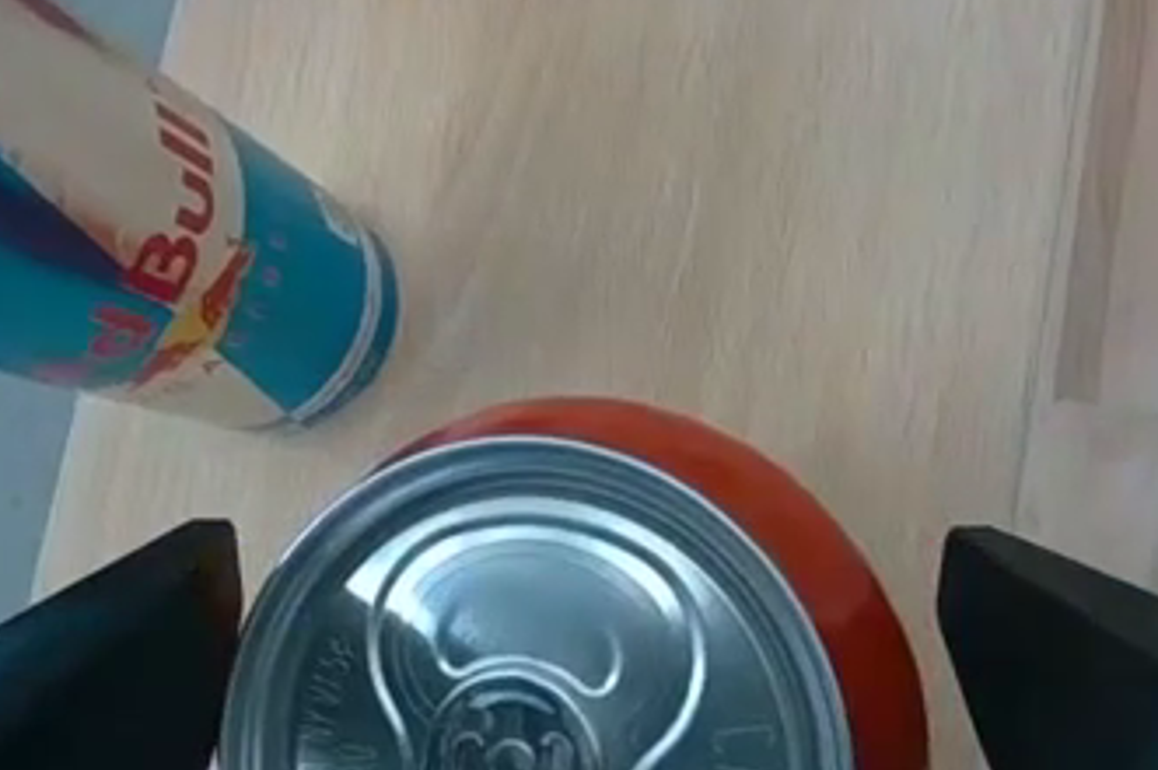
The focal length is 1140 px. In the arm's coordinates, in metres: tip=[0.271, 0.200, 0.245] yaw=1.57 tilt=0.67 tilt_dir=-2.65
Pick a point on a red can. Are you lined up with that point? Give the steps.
Red can: pixel (568, 715)
Spot straight below the gripper: (593, 571)
Offset right in the image: about 0.004 m
Offset up in the image: about -0.012 m
Image right, in the arm's axes = (cos(yaw), sin(yaw)) = (cos(1.57), sin(1.57)) = (0.001, 1.000)
Image up, in the arm's axes = (-sin(yaw), cos(yaw)) = (-1.000, 0.001)
Move = offset right * image right + offset up * image up = 0.004 * (0.001, 1.000) + (-0.012) * (-1.000, 0.001) = (0.012, 0.004) m
Goal = tip + move = (0.271, 0.200) + (0.012, 0.004) = (0.283, 0.204) m
Distance to move = sqrt(0.012^2 + 0.004^2) = 0.013 m
Lined up (within 0.02 m)? 0.013 < 0.02, so yes
